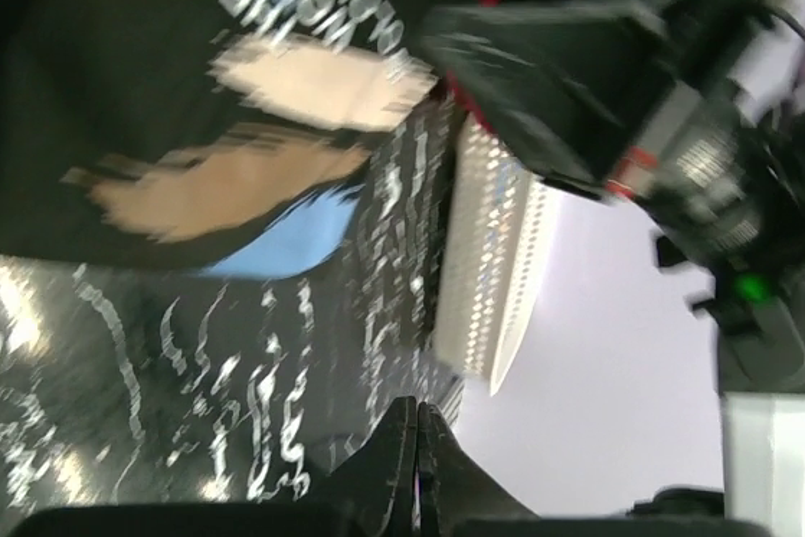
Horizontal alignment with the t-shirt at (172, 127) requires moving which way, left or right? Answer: left
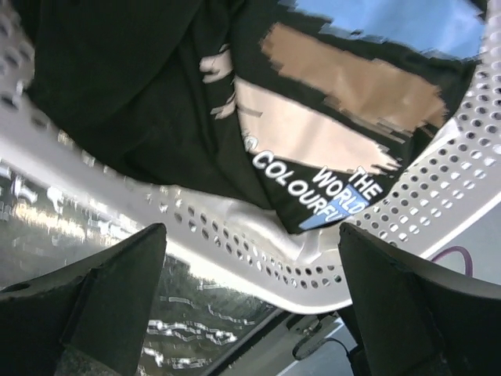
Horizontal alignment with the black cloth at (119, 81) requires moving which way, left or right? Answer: left
